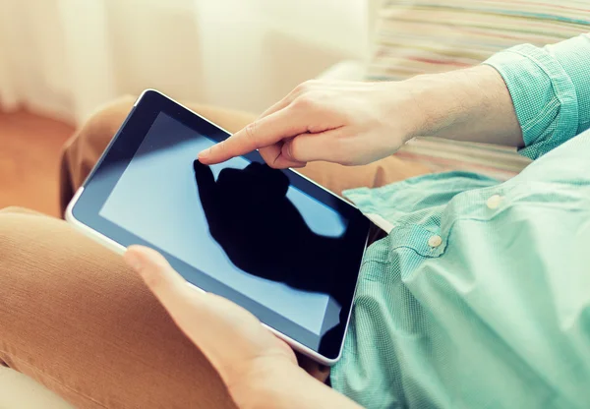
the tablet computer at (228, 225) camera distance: 68 cm
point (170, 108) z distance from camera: 69 cm
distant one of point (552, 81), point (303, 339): point (552, 81)
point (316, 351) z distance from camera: 64 cm
